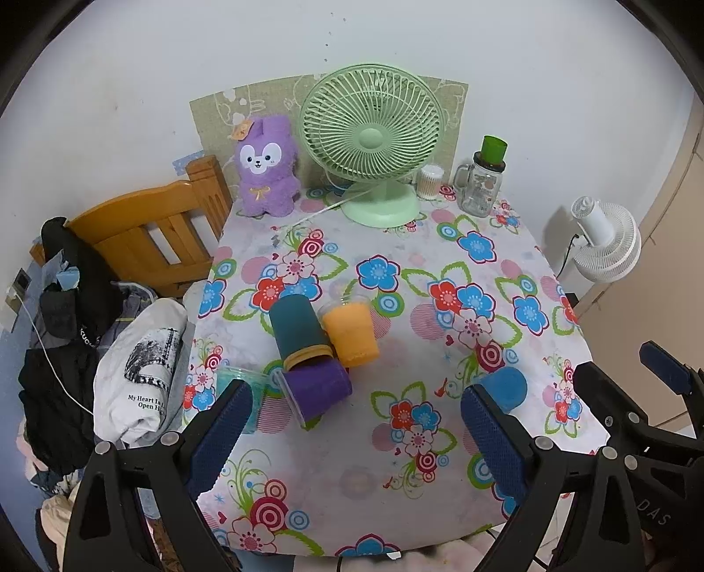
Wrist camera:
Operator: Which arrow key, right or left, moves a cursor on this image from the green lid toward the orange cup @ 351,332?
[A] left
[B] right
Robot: A
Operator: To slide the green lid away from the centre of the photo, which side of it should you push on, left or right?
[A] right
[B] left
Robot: B
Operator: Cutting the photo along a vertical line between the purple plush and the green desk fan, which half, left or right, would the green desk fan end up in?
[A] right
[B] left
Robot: A
